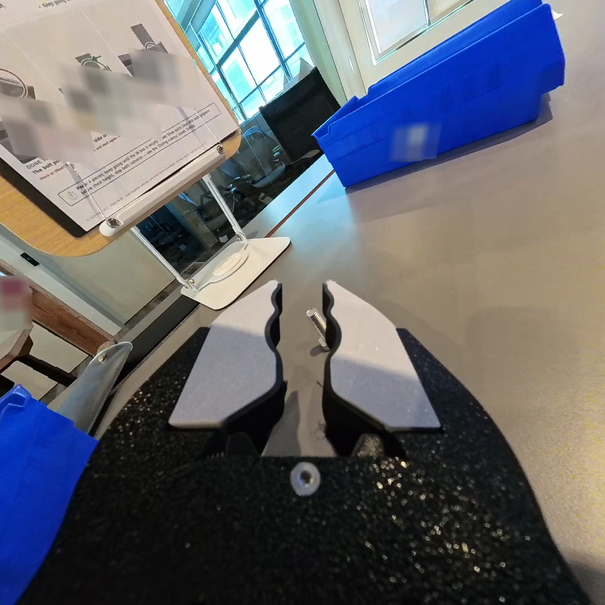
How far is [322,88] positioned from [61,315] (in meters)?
2.370

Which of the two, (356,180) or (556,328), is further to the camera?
(356,180)

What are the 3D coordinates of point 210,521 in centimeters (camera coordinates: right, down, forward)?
(-1.6, 3.8, 4.4)

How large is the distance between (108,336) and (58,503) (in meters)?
2.433

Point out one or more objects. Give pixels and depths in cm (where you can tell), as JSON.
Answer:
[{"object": "grey counter", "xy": [458, 294], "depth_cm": 18.4}, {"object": "bolt", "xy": [317, 327]}]

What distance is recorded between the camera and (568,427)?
10.9cm

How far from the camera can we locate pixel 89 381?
1.188 feet

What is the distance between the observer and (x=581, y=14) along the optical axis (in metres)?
0.498

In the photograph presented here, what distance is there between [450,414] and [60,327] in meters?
2.571

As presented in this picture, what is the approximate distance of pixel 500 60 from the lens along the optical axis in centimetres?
27.0

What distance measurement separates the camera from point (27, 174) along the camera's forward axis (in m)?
0.279

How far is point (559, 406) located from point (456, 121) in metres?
0.362

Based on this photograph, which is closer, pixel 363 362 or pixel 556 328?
pixel 363 362

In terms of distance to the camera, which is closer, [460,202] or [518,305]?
[518,305]

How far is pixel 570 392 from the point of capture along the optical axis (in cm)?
11.7

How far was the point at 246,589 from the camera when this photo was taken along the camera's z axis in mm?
38

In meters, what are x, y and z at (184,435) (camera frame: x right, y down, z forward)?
(-0.028, 0.032, 0.061)

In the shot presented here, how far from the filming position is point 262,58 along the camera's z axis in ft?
13.864
